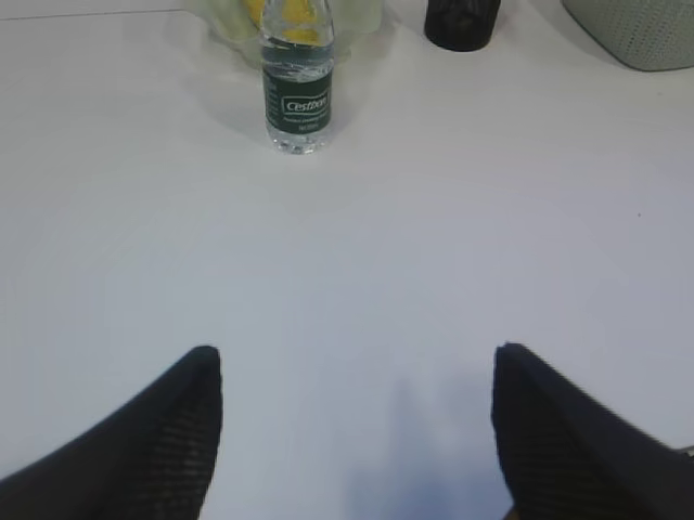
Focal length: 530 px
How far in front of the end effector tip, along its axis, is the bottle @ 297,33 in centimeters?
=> 32.9 centimetres
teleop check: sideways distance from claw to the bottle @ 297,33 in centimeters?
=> left 4.2 centimetres
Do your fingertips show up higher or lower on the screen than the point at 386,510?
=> higher
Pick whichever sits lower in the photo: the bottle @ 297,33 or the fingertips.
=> the fingertips
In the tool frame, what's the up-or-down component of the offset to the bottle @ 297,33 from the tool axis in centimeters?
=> up 7.5 centimetres
